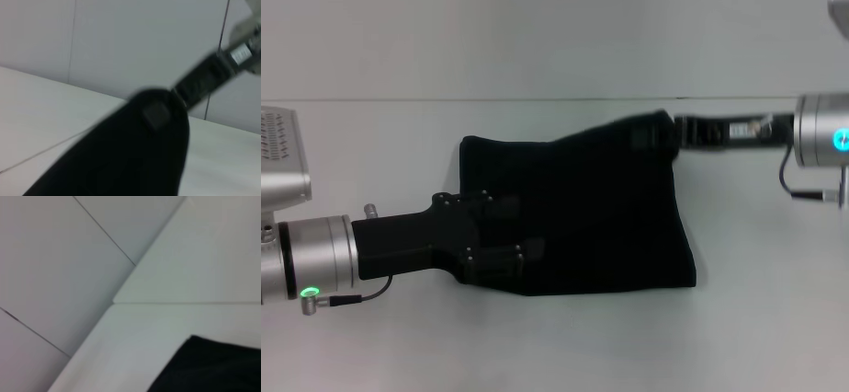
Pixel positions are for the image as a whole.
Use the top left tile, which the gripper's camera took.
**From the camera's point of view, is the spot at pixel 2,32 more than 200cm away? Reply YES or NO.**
NO.

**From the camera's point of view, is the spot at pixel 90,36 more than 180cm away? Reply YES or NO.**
NO.

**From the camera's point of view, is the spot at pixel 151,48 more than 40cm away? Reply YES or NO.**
YES.

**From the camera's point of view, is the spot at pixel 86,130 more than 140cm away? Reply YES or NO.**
NO.

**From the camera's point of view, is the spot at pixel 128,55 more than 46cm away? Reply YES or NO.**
YES.

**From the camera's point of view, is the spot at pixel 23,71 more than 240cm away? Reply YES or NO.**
NO.

